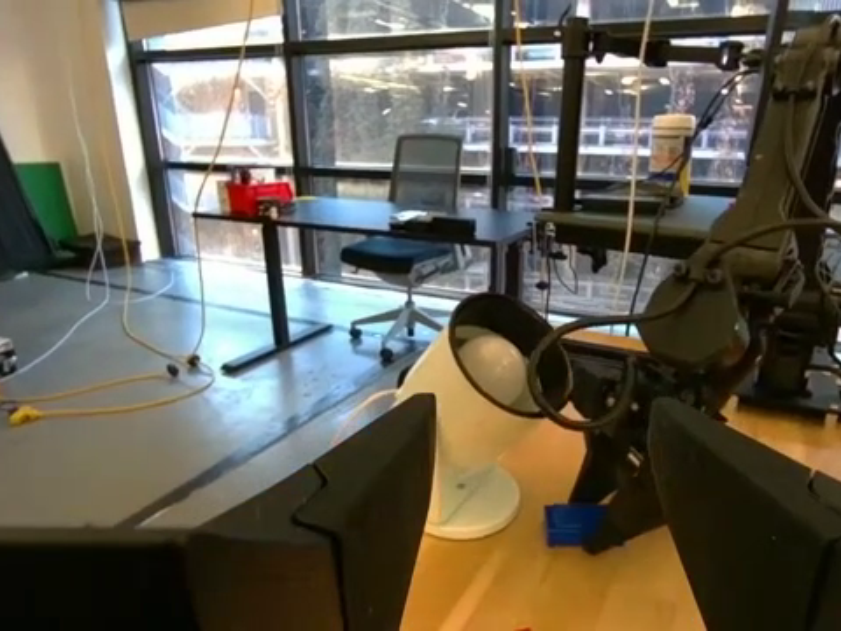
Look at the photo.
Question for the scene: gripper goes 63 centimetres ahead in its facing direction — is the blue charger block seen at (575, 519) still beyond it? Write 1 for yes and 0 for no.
0
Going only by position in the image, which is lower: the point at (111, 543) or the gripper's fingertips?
the point at (111, 543)
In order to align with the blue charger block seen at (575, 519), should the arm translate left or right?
right
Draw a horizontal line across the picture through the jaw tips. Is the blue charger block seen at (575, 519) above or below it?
below
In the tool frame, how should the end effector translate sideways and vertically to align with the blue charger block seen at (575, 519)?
6.0 centimetres right, then 25.5 centimetres down
